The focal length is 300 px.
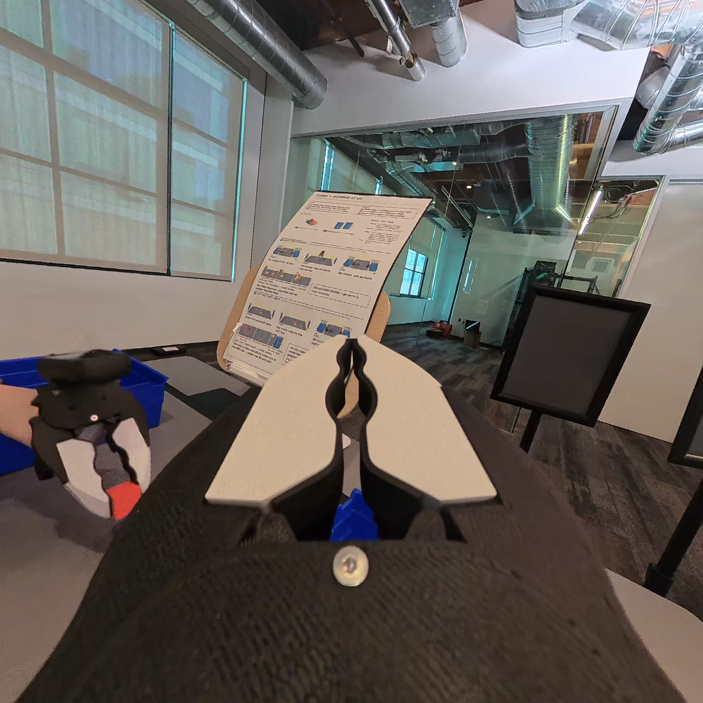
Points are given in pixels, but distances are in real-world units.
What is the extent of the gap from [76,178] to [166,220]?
0.67 metres

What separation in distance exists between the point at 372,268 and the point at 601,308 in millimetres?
566

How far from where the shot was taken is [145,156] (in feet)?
8.74

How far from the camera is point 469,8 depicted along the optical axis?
230.8 cm

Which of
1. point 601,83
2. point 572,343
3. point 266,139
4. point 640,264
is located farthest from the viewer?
point 266,139

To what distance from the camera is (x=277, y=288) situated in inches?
23.55

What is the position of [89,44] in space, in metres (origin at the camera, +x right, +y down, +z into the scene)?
(-1.866, -2.190, 2.217)

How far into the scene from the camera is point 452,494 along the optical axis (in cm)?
6.5

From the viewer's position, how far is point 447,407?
0.09 meters

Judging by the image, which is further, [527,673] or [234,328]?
[234,328]

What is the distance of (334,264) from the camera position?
56.0 cm

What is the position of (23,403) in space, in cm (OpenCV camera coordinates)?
(-35.8, 5.7, 33.8)

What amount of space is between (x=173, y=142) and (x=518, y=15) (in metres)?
2.83

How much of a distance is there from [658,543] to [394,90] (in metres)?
3.69

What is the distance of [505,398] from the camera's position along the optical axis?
798 mm

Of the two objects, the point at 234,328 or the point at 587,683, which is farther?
the point at 234,328

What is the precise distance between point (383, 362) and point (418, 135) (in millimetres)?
4100

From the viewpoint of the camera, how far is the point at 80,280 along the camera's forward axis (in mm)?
2474

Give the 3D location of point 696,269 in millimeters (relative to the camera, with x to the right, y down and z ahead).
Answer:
(3157, -742, 2737)

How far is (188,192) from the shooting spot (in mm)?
3022

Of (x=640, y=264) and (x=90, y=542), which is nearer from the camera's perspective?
(x=90, y=542)

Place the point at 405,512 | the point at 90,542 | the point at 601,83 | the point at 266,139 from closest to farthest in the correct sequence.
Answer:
the point at 405,512, the point at 90,542, the point at 601,83, the point at 266,139

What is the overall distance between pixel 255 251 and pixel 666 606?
391.6 cm
